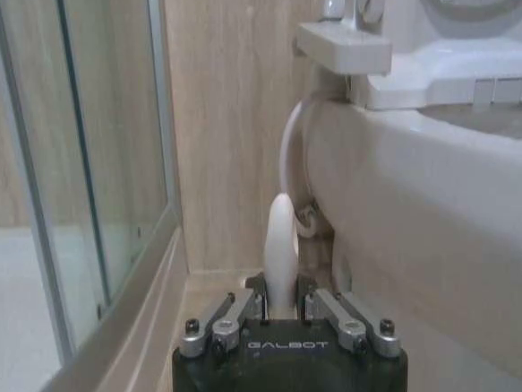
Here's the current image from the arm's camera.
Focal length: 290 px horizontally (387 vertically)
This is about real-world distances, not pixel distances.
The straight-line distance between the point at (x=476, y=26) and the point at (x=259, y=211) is 59.6 cm.
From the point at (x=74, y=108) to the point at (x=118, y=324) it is 30.6 cm.
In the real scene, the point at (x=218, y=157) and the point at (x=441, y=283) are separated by 61.3 cm, point to point.
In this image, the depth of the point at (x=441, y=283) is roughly 32.7 cm.
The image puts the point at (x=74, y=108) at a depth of 42.2 cm.
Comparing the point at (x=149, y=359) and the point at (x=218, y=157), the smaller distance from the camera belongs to the point at (x=149, y=359).
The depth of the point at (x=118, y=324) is 55.3 cm.
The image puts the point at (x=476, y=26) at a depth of 47.3 cm.
